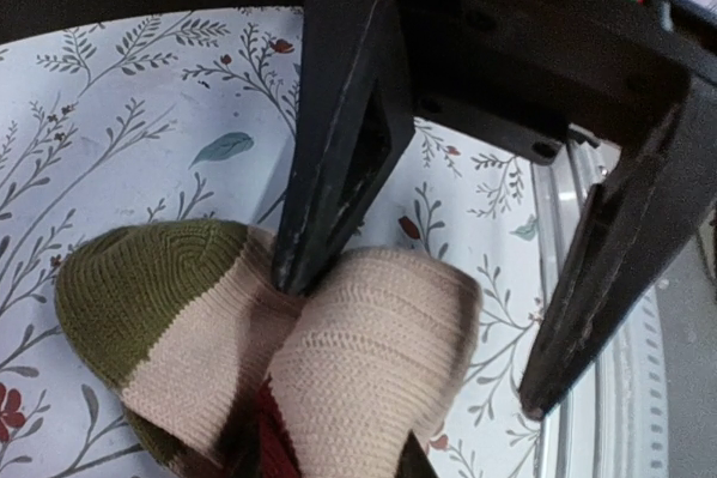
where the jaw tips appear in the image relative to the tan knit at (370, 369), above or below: below
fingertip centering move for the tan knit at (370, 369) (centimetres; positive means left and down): -0.7, -3.1
